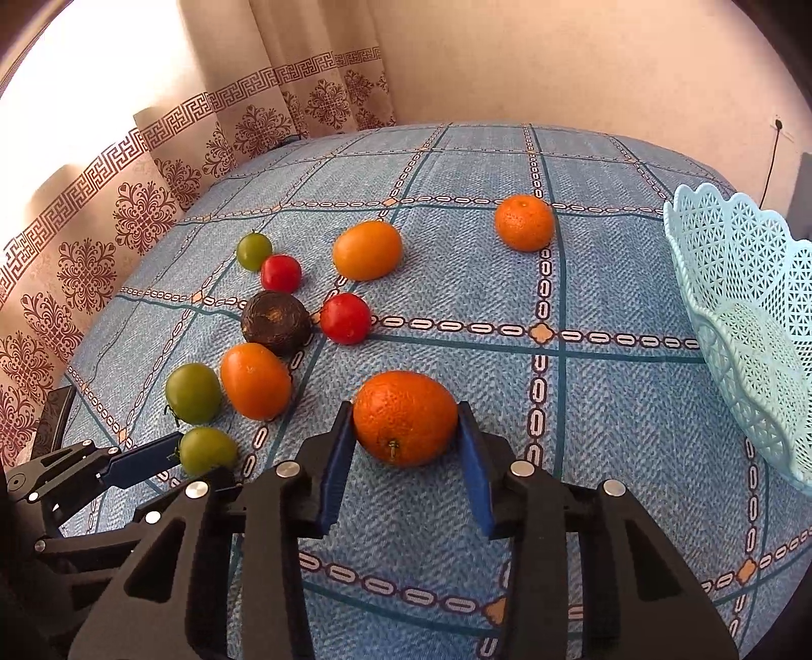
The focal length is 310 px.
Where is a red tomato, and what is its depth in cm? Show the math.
Position in the image: (345, 322)
Edge pixels: (320, 318), (370, 318)
Span in pixels = 370 - 320 = 50 px
Actual span ~ 2.7 cm
Depth = focal length * actual span / span in pixels = 310 * 2.7 / 50 = 16.7 cm
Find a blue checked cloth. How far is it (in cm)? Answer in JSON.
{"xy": [571, 351], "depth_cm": 13.7}
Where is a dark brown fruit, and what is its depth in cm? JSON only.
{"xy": [274, 317], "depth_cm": 16.3}
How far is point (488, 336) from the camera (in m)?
0.15
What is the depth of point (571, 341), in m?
0.14
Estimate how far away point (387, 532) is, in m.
0.11
